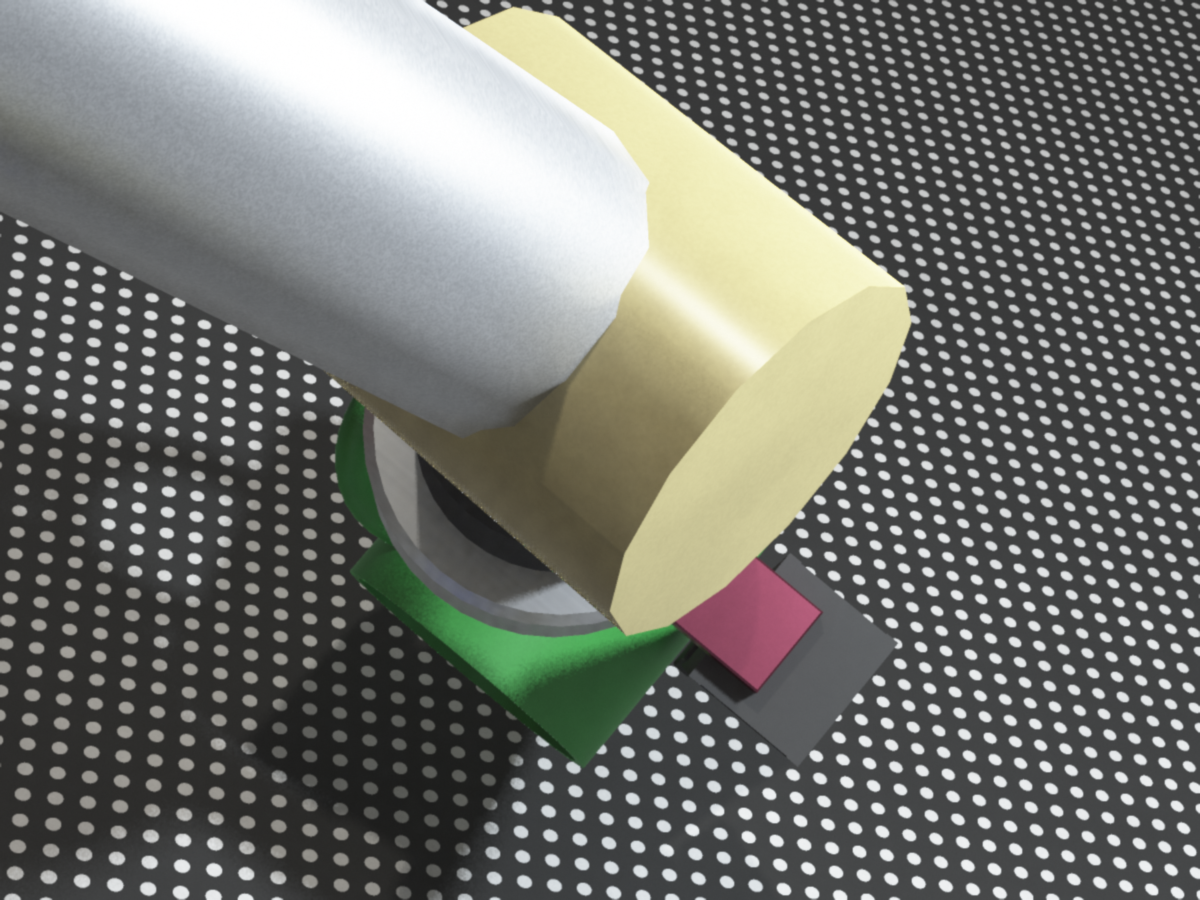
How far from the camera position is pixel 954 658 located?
83.5cm

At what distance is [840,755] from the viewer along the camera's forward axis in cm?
79.1

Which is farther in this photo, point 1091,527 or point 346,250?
point 1091,527

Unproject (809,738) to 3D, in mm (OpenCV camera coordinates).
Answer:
(45, 62, 584)

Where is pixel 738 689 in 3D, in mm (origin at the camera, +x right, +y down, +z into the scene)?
(30, 52, 585)

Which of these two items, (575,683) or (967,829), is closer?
(575,683)

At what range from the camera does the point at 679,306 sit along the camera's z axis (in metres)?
0.384

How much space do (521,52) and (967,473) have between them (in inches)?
20.27

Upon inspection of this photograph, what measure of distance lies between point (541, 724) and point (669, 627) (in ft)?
0.137

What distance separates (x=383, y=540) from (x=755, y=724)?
13.2 centimetres

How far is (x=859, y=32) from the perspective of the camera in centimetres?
107.8

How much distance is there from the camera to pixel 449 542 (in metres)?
0.539

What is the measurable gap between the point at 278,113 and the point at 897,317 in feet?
0.397

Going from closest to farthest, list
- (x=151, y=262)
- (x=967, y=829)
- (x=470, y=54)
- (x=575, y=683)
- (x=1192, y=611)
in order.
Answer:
(x=151, y=262), (x=470, y=54), (x=575, y=683), (x=967, y=829), (x=1192, y=611)

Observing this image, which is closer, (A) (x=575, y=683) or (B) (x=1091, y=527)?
(A) (x=575, y=683)

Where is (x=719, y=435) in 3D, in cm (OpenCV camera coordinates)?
(1.7, -0.2, 38.4)

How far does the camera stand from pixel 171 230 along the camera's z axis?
33.2 cm

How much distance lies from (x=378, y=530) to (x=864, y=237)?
0.356m

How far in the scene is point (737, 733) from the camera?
78.5 cm

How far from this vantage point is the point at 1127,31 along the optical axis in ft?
3.746

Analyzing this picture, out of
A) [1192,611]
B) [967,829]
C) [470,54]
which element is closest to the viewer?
[470,54]

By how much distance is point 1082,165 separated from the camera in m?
1.057

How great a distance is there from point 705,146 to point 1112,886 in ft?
1.425
